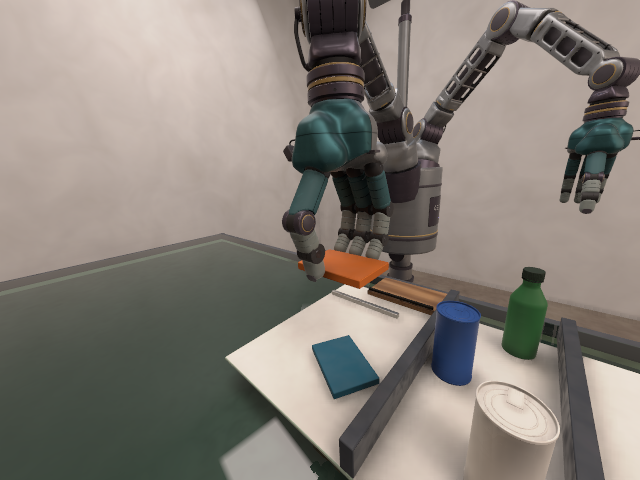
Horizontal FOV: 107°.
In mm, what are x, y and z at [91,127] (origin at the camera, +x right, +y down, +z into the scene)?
(-1693, -834, 1775)

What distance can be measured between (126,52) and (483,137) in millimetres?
3050

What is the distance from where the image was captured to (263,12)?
2627mm

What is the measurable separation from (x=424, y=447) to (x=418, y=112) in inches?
111.56

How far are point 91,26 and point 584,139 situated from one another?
287.1 cm

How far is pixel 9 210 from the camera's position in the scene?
1553mm

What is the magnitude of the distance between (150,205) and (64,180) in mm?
534

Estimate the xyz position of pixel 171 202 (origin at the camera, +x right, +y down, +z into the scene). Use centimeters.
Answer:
(-138.3, -34.9, 223.1)

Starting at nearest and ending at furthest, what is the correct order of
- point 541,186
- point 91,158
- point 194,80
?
point 91,158 → point 541,186 → point 194,80

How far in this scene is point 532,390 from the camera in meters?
0.407

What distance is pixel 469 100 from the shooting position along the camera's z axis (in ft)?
7.168

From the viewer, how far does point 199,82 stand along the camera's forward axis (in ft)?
7.418

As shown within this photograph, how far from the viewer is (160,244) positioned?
2.214 metres

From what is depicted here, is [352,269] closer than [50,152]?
Yes

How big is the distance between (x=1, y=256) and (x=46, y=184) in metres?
0.532

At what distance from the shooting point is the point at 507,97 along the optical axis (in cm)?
201.1

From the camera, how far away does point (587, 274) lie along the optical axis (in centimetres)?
193.6

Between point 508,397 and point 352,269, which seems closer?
point 508,397

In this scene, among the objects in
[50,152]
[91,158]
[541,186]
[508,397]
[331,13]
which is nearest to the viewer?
[508,397]

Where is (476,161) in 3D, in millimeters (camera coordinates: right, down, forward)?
(1474, -739, 2255)

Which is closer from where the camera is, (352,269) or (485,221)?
(352,269)

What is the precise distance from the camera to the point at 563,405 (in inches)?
14.09

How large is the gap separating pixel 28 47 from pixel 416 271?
3669 millimetres
